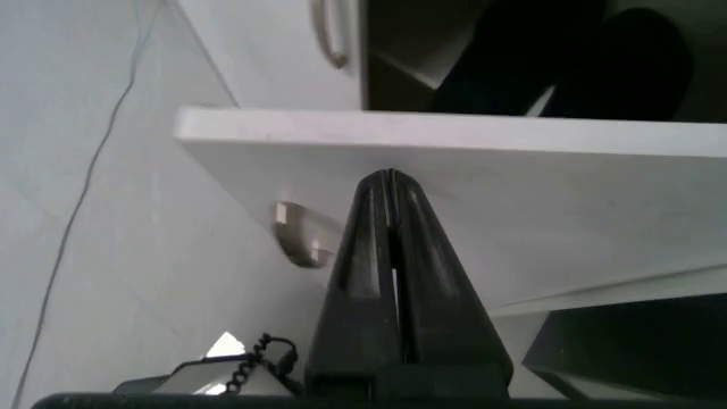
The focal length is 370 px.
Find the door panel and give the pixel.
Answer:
[545, 181]

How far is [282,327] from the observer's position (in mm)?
951

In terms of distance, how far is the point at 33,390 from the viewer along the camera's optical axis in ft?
3.046

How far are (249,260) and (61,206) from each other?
60.3 cm

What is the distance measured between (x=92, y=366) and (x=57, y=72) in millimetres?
957

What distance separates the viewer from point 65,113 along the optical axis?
1.178 m

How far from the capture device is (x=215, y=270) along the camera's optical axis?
3.293ft

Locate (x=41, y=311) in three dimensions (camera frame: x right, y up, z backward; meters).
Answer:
(-0.864, -0.301, -0.997)

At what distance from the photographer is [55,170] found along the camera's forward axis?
3.679 feet

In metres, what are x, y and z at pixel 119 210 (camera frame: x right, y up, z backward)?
(-0.700, -0.028, -1.074)

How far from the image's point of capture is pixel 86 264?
3.397ft

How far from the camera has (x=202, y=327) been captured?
963mm

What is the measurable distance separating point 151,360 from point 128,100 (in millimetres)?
792

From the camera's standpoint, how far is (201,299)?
3.233 feet

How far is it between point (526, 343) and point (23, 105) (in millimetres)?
1671
